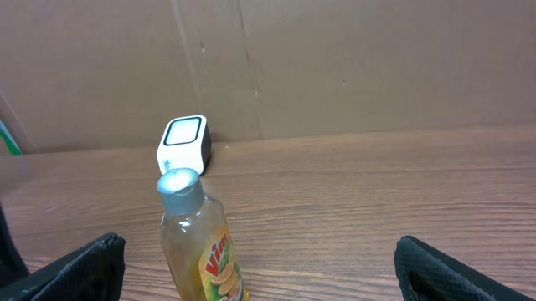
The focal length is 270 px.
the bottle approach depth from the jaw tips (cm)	9
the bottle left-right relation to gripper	left
